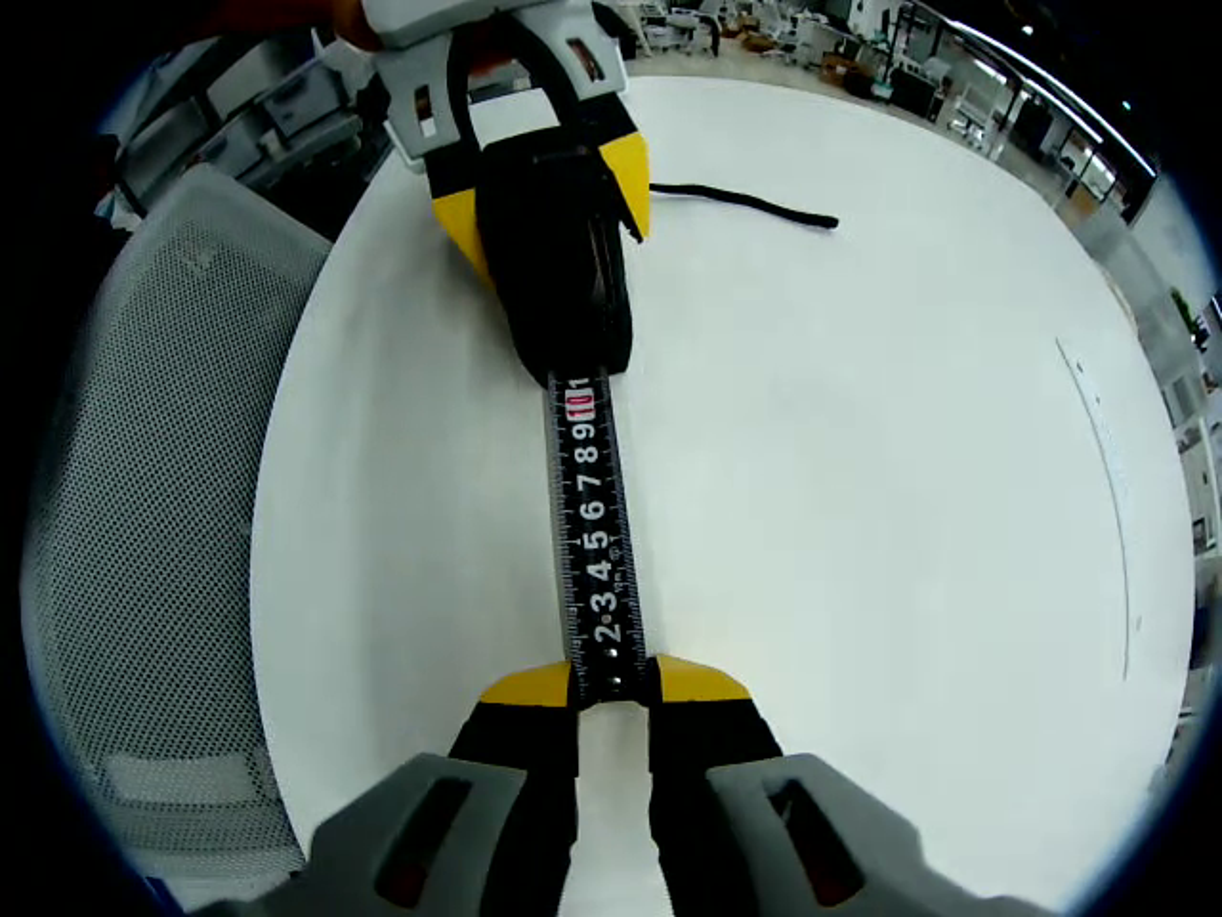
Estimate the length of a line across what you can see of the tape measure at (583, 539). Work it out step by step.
Real size ≈ 2.3 cm
Edge pixels: (555, 543), (629, 533)
Size in the image = sqrt((629 - 555)^2 + (543 - 533)^2) = 75 px
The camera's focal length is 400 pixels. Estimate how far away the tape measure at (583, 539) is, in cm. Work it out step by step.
Depth = focal length * real size / size in the image = 400 * 2.3 / 75 = 12.3 cm
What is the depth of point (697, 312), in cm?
17.0
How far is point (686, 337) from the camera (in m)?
0.166
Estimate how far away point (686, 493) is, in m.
0.143
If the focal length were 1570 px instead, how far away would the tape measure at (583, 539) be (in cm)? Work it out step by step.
Depth = focal length * real size / size in the image = 1570 * 2.3 / 75 = 48.1 cm
